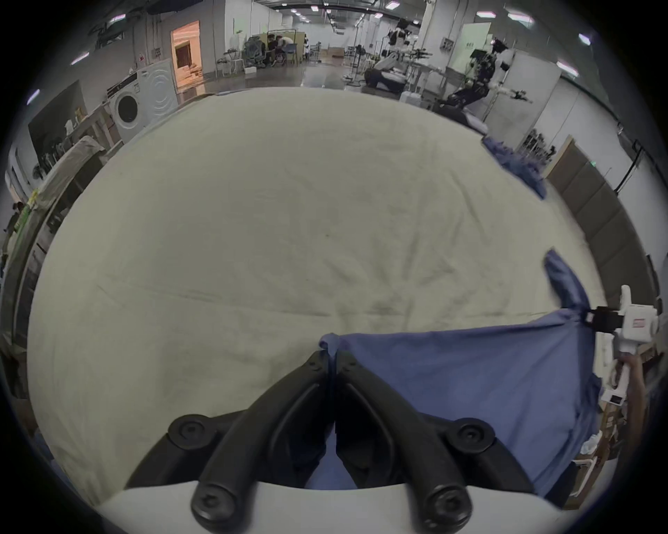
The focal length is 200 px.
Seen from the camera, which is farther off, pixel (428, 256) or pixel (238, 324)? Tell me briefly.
Pixel (428, 256) sits farther back.
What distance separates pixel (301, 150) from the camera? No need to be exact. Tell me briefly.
0.26 metres or so.
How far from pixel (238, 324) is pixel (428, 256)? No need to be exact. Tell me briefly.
Straight line: 0.18 metres.
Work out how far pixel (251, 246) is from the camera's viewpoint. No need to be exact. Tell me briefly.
0.17 metres from the camera.
